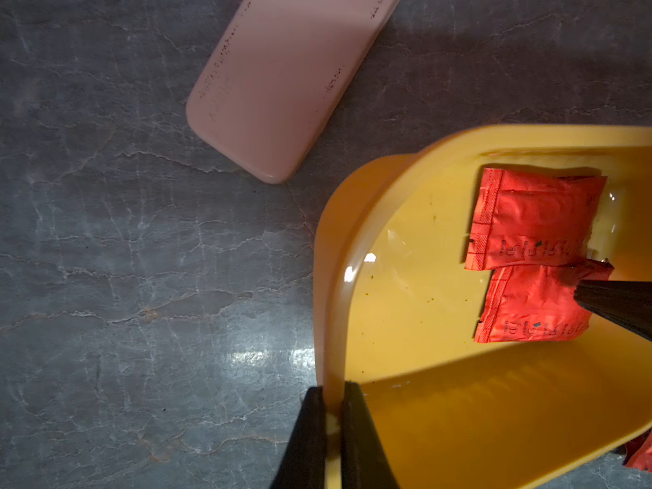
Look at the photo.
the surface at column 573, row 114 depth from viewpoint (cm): 19.6
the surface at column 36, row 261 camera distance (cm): 18.1
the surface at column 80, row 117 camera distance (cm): 17.4
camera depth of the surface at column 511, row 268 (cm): 16.8
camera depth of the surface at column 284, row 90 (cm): 15.4
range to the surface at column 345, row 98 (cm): 18.4
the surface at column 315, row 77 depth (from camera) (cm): 15.5
